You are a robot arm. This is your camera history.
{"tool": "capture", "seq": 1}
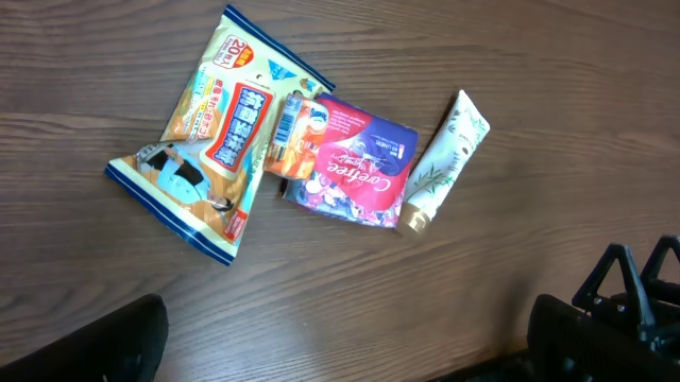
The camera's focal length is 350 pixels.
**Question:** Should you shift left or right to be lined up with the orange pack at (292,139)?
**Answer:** left

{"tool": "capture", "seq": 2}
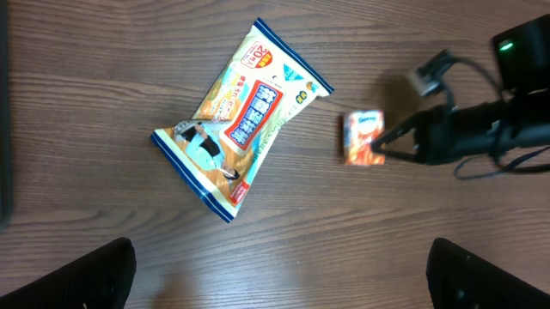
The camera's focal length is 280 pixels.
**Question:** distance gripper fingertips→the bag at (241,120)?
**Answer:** 26.9cm

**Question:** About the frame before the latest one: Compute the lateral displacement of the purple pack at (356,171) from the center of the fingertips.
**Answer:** 1.6cm to the right

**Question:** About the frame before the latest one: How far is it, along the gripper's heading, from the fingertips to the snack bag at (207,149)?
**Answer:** 25.2cm

